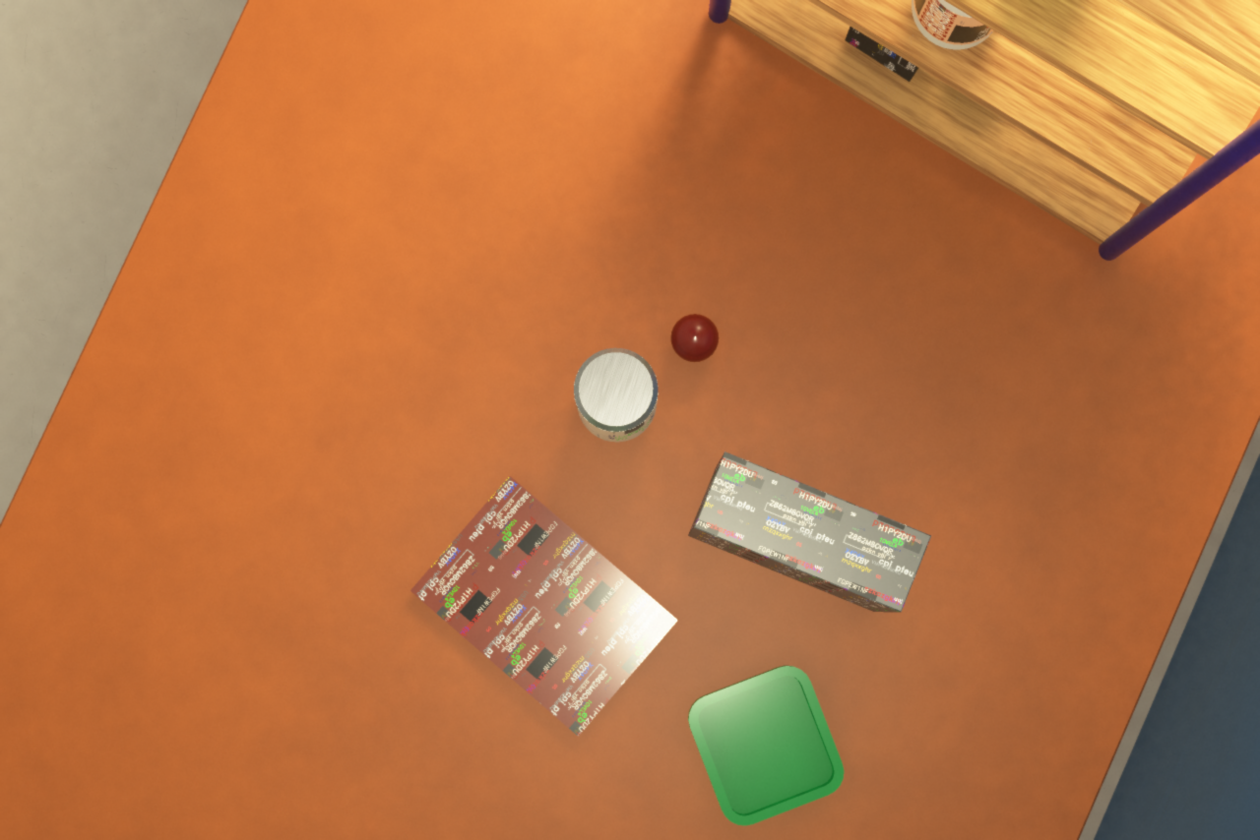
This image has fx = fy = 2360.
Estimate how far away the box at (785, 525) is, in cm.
176.2
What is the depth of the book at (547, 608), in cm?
194.4
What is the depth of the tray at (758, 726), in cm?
189.8
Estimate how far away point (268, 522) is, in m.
1.955
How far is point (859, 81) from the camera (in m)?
1.966
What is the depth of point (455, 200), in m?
1.976
